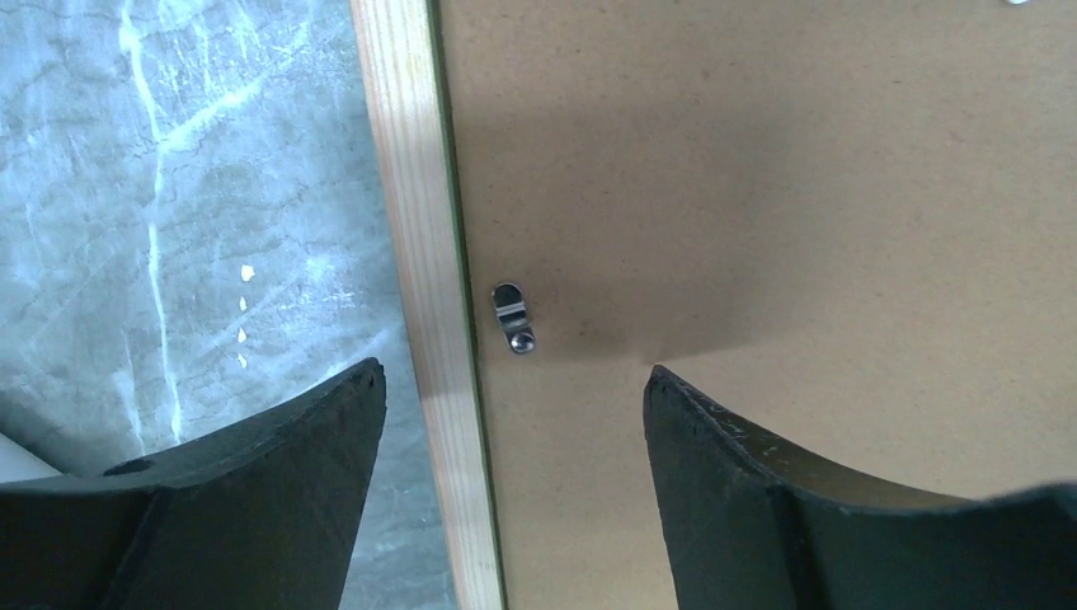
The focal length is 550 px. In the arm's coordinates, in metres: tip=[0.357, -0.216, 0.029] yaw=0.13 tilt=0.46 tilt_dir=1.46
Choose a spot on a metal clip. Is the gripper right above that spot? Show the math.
Metal clip: pixel (509, 310)
Going straight down, the gripper lands at: (512, 358)
Offset right in the picture ~ -0.001 m
Offset up in the picture ~ 0.016 m
Picture right, in the arm's axes = (cos(yaw), sin(yaw)) = (cos(0.13), sin(0.13)) = (0.992, 0.130)
Picture up, in the arm's axes = (-sin(yaw), cos(yaw)) = (-0.130, 0.992)
Move = offset right * picture right + offset up * picture up = -0.001 * (0.992, 0.130) + 0.016 * (-0.130, 0.992) = (-0.003, 0.016) m
New position = tip + move = (0.357, -0.216) + (-0.003, 0.016) = (0.354, -0.200) m
Distance to move = sqrt((-0.003)**2 + 0.016**2) = 0.016 m
Lined up (within 0.02 m)? 0.016 < 0.02, so yes
